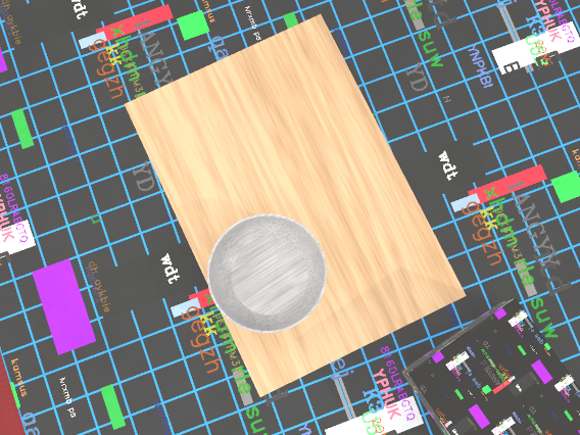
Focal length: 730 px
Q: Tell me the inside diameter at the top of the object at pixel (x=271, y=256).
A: 4in.
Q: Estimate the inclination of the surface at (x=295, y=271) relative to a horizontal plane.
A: 0 deg.
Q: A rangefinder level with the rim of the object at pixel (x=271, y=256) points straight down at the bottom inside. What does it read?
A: 1in.
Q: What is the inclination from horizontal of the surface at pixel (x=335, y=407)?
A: 0 deg.
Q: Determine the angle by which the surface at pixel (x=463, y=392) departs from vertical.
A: 90 deg.
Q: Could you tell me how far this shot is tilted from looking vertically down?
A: 11 deg.
